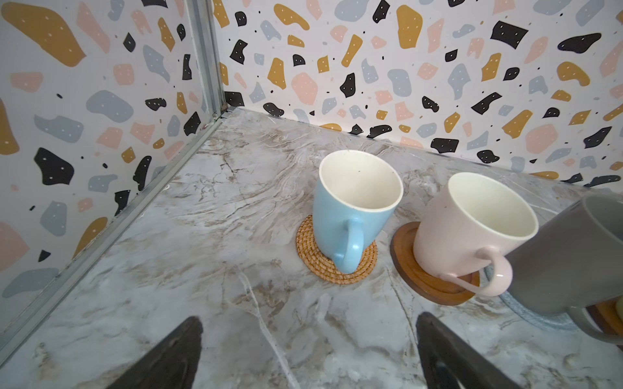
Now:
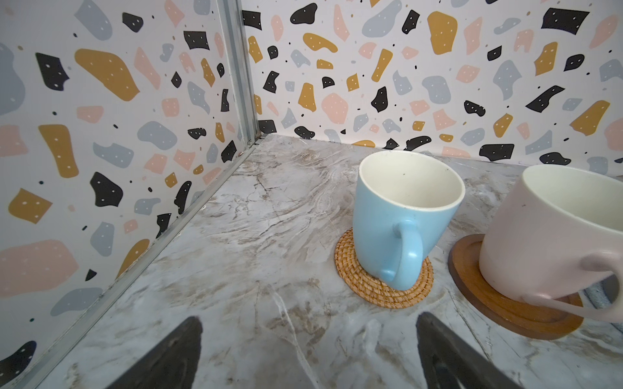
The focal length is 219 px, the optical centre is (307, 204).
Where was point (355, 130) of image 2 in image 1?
[323, 113]
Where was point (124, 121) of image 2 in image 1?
[70, 90]
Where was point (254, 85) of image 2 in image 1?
[220, 52]
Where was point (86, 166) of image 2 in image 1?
[27, 141]
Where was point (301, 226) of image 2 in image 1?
[267, 209]
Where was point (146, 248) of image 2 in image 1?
[104, 226]
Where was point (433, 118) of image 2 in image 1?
[395, 109]
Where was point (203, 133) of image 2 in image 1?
[163, 104]
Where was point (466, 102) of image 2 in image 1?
[424, 98]
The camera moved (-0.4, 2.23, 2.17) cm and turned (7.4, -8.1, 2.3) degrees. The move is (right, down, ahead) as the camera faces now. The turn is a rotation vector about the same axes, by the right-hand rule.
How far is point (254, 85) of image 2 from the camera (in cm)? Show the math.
Match in image 1: (220, 52)
Lens distortion: small, but non-square pixels can throw off triangulation
Depth by eye ~ 48.4 cm
